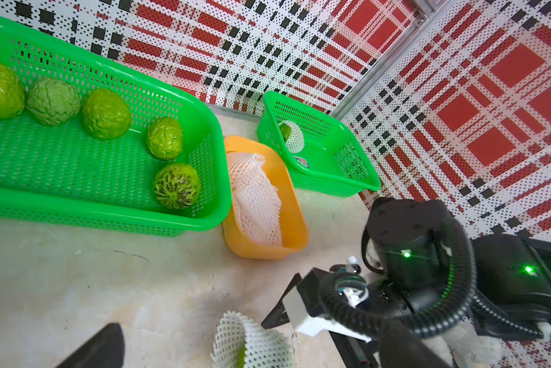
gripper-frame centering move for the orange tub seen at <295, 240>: Right by 9 centimetres, down by 23 centimetres.
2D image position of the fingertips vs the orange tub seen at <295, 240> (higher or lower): Lower.
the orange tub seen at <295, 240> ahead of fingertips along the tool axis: 35 centimetres.
